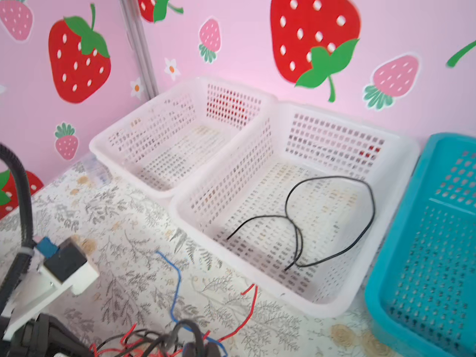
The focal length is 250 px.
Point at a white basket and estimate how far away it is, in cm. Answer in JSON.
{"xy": [300, 142], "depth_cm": 52.2}
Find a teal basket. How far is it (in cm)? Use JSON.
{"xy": [466, 288], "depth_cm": 35.0}
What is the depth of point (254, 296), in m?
0.387
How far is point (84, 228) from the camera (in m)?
0.523
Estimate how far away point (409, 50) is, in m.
0.413
